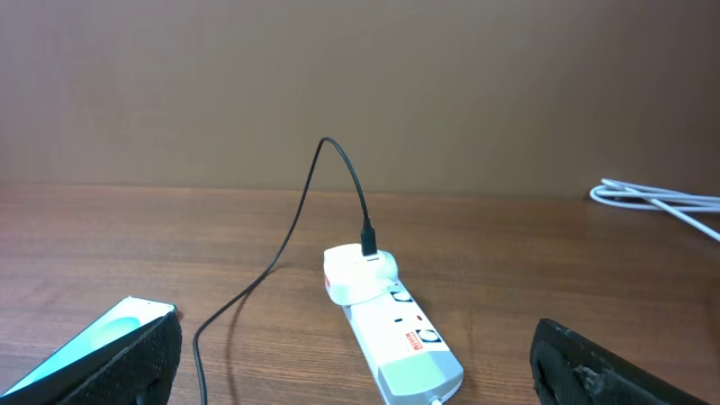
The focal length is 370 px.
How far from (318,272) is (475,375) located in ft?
0.671

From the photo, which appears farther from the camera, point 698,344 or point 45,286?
point 45,286

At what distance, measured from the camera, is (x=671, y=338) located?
1.089 ft

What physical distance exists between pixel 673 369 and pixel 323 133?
0.515 meters

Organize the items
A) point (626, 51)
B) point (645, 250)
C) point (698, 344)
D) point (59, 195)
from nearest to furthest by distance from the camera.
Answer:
point (698, 344), point (645, 250), point (626, 51), point (59, 195)

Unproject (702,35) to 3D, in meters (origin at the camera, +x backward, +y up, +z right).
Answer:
(-0.495, 0.226, 0.472)

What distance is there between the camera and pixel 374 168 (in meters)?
0.632

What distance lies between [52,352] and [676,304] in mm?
609

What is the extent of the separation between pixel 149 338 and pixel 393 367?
0.765 feet

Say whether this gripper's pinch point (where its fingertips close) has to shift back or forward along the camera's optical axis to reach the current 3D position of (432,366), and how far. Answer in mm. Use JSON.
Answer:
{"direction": "forward", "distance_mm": 184}

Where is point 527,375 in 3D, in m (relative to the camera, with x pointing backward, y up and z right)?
(-0.298, -0.143, 0.140)

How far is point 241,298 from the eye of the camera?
0.394 m

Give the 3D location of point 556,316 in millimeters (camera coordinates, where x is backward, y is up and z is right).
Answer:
(-358, -114, 198)

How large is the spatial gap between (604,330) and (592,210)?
280mm

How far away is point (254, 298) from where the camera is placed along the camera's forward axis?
39.3 centimetres

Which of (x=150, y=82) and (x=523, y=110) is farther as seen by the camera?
(x=150, y=82)

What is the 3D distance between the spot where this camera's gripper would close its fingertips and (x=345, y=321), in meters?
0.279

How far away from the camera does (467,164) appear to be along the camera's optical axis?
2.006 feet

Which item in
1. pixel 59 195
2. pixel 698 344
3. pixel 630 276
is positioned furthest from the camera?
pixel 59 195

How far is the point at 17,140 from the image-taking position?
690mm

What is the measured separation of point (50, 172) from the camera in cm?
71.4

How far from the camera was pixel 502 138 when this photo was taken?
586mm

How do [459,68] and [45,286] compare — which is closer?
[45,286]

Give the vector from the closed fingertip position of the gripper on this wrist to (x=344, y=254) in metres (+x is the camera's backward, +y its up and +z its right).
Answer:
(-0.269, -0.019, -0.011)

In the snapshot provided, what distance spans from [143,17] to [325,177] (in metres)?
0.380

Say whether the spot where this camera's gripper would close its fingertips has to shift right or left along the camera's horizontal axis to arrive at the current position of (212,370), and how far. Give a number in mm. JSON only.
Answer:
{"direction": "left", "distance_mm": 123}

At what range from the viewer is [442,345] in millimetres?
301
